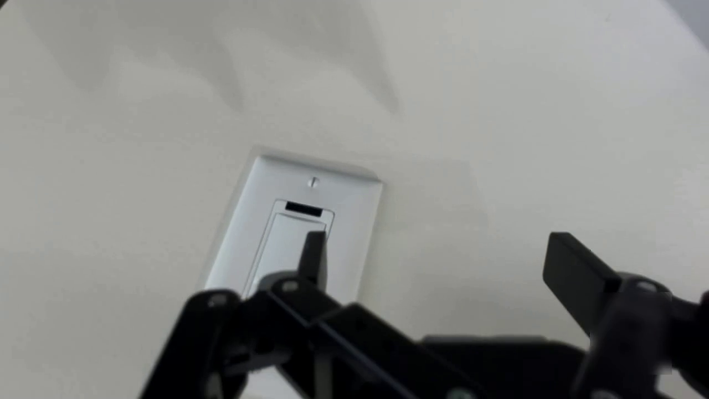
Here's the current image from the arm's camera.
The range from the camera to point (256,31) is 28.5 cm.
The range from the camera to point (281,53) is 27.7 cm.
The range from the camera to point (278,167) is 23.9 cm.
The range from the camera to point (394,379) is 7.4 cm.
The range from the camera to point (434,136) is 25.1 cm.
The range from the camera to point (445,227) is 22.8 cm.
